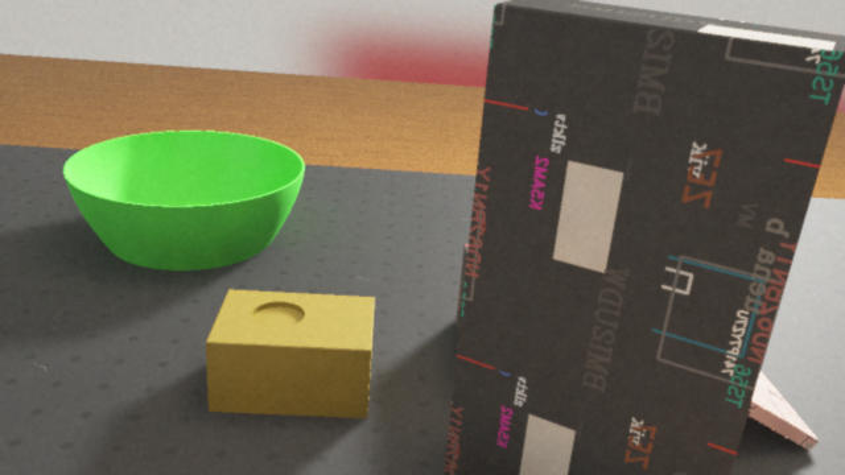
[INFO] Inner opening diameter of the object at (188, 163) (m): 0.15 m
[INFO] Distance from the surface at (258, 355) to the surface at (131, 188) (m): 0.26 m
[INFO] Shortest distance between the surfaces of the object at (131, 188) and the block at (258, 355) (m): 0.08 m
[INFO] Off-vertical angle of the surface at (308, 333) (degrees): 90°
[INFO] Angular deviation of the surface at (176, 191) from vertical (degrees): 29°
